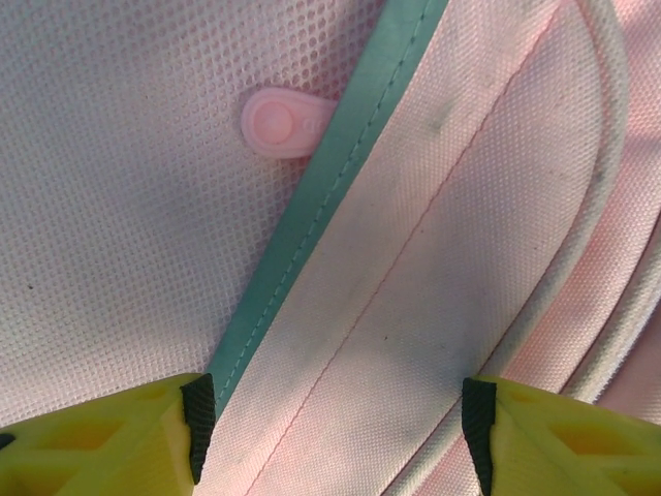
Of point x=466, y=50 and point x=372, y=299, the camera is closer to point x=466, y=50.
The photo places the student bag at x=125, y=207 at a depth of 94 mm.
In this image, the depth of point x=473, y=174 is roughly 88 mm.
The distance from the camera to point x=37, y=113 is 88 mm.
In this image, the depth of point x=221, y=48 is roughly 82 mm.
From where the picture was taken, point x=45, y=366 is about 104 mm away.
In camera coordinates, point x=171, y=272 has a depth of 98 mm.
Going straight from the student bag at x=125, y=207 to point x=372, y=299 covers 63 mm.
